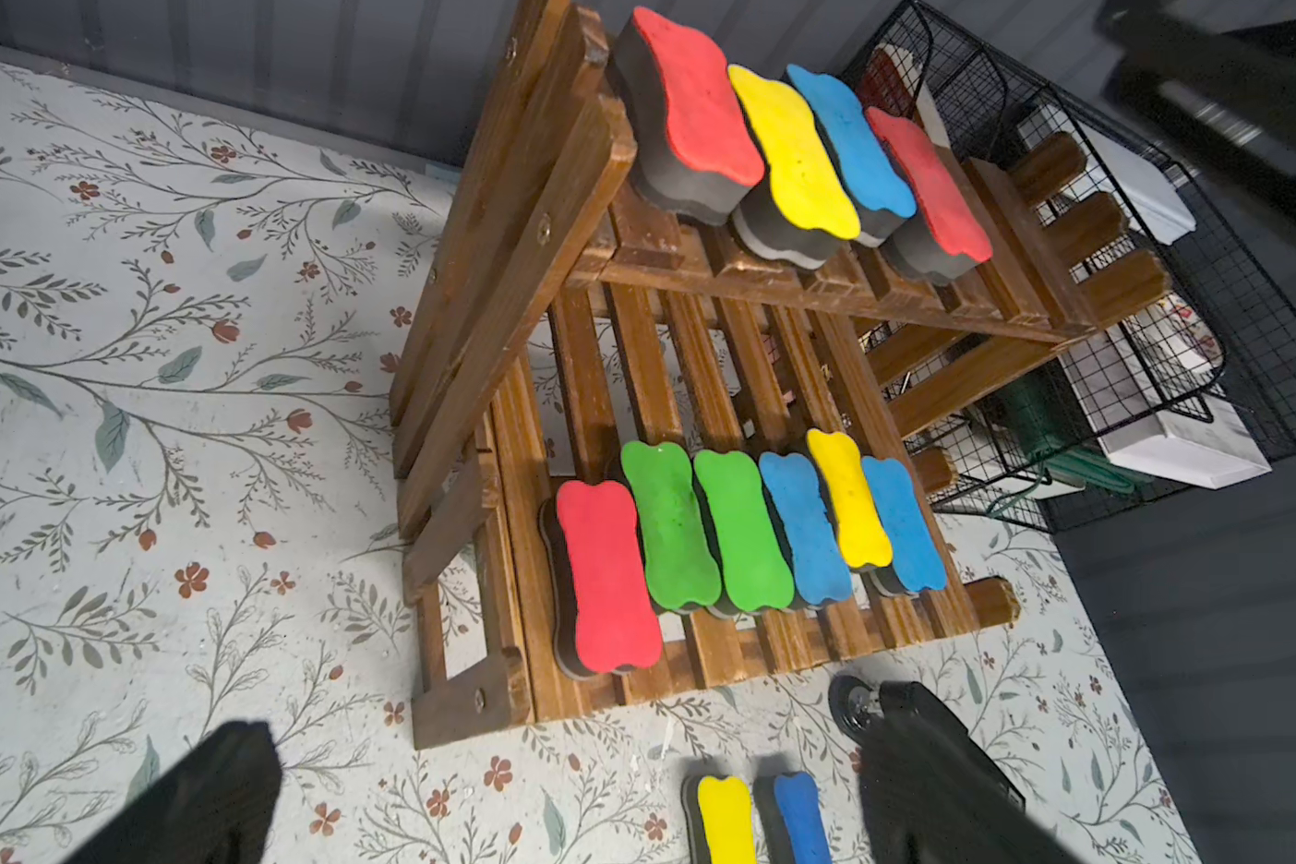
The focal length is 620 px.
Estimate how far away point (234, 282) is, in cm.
42.0
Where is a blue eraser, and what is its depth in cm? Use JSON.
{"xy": [790, 476], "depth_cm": 30.5}
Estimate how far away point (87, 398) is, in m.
0.352
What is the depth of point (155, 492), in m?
0.345
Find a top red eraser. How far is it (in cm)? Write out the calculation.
Position in the image: (956, 230)
Endpoints: (887, 113), (973, 260)
Size in the image = √((973 − 887)² + (260 − 113)²) = 170 px
True size ≈ 6.6 cm
Depth = focal length × true size ÷ size in the image = 620 × 6.6 ÷ 170 = 24.1 cm
